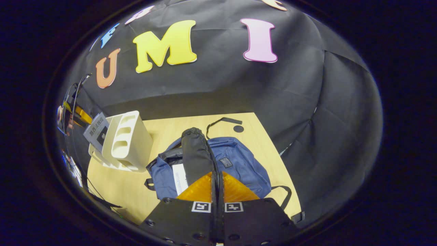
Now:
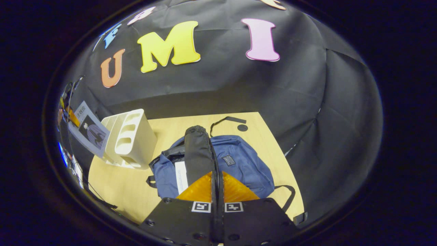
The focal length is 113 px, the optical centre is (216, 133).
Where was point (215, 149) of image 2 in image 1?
[213, 150]
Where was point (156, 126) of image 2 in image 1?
[151, 127]
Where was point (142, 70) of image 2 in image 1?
[137, 70]
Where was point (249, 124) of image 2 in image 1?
[245, 125]
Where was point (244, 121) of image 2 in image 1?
[240, 122]
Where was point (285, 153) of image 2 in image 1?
[280, 153]
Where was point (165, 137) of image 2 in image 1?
[161, 139]
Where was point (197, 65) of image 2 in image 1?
[193, 65]
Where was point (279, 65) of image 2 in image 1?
[276, 66]
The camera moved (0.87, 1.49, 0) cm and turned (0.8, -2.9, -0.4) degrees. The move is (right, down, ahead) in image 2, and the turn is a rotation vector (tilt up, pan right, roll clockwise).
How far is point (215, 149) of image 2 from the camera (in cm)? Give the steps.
In image 1: (213, 150)
Lens distortion: small
Corrected for the turn = (213, 150) rotated by (-0.8, 2.9, 0.4) degrees = (219, 152)
Shift in x = 219 - 215 = 4 px, too small to triangulate
Depth by eye ≈ 42.9 cm
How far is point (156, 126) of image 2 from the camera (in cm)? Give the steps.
In image 1: (151, 127)
Lens distortion: too large to triangulate
Depth by eye ≈ 64.9 cm
